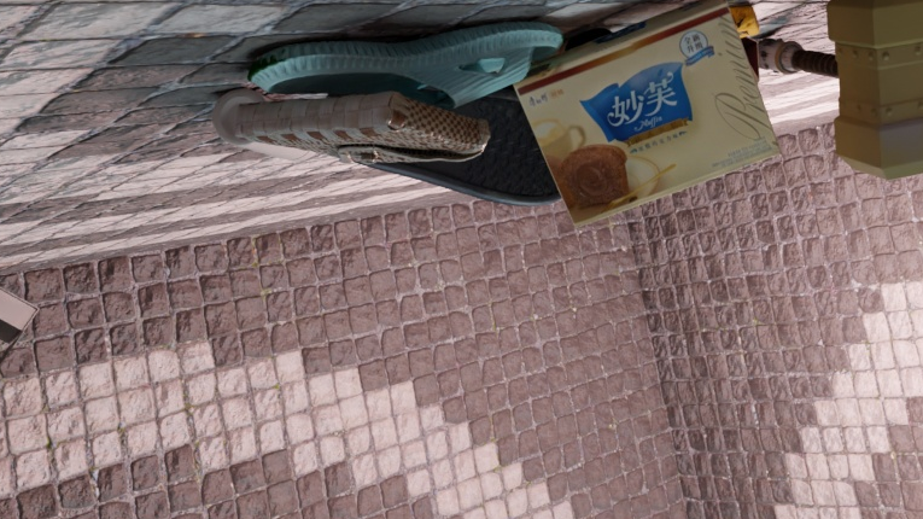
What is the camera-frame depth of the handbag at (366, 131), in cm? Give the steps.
Edges: (213, 123), (489, 129)
Actual span across the view: about 22.9 cm
Span in pixels = sqrt((489 - 213)^2 + (129 - 123)^2) = 276 px
Focal length: about 1110 px
Depth = focal length * actual span / span in pixels = 1110 * 22.9 / 276 = 92.1 cm
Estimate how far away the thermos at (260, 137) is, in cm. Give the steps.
Edges: (212, 123), (318, 153)
Actual span across the view: about 10.9 cm
Span in pixels = sqrt((318 - 212)^2 + (153 - 123)^2) = 110 px
Depth = focal length * actual span / span in pixels = 1110 * 10.9 / 110 = 110.0 cm
